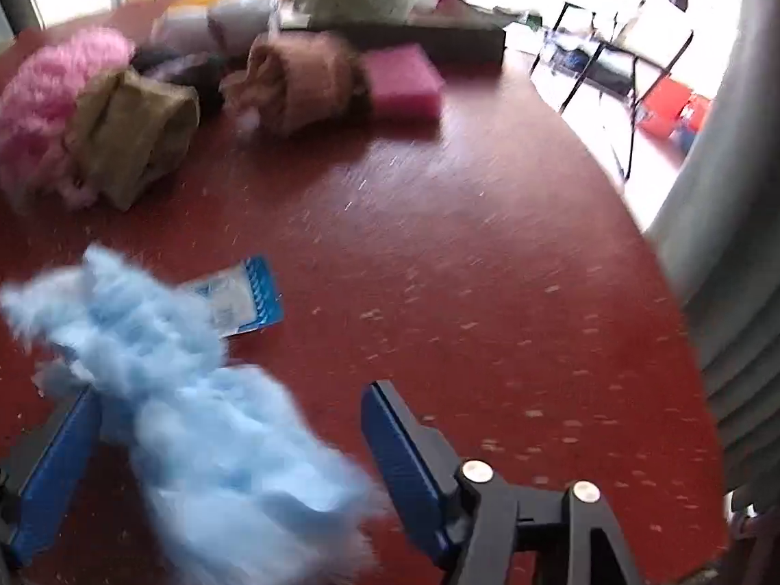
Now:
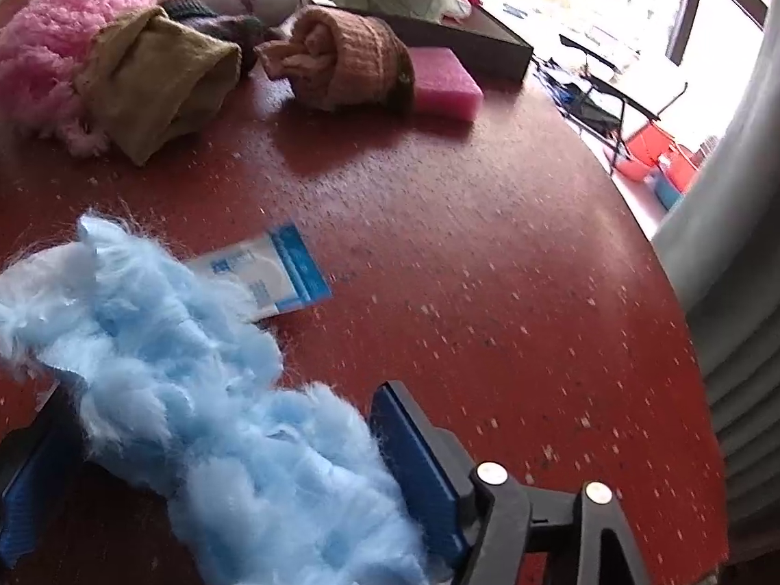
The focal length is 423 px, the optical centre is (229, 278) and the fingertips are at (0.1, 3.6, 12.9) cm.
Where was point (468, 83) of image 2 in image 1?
[426, 82]
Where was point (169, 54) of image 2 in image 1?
[135, 111]
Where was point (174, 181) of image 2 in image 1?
[155, 220]
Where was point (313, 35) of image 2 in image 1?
[264, 68]
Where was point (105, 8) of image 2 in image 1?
[83, 69]
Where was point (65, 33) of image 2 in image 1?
[49, 100]
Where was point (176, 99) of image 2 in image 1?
[145, 150]
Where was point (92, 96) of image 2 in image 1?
[79, 153]
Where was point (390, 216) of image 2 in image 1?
[341, 229]
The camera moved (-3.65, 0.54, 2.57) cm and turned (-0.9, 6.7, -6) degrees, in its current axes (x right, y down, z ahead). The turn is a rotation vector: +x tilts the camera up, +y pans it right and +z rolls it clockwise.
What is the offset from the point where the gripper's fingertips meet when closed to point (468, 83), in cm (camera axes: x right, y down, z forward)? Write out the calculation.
In image 1: (426, 82)
Lens distortion: too large to triangulate
Depth by eye ≈ 21.3 cm
Right of the camera ≈ 15.0 cm
Down from the camera ≈ -12.2 cm
From the fingertips = (right, down, depth) - fingertips = (15.0, -12.2, 21.3) - (0.1, 3.6, 12.9) = (14.9, -15.8, 8.4) cm
Between the fingers? no
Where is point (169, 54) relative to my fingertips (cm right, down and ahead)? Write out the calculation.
In image 1: (135, 111)
Lens distortion: large, but it has little effect on this depth
Corrected for the turn = (135, 111) rotated by (0.9, -6.7, 6) degrees = (100, 86)
Disparity in x = 100 - 169 = -69 px
Pixels from centre = 100 - 229 = -129 px
Depth = (focal length · move right - pixels from centre · move ahead) / disparity = (423 · (-3.65) - (-129) · 2.57) / (-69) = (-1543.95 - (-331.53)) / (-69) = -1212.42 / (-69) = 17.6 cm
Right of the camera ≈ -2.8 cm
Down from the camera ≈ -10.5 cm
From the fingertips = (right, down, depth) - fingertips = (-2.8, -10.5, 17.6) - (0.1, 3.6, 12.9) = (-2.9, -14.1, 4.7) cm
Between the fingers? no
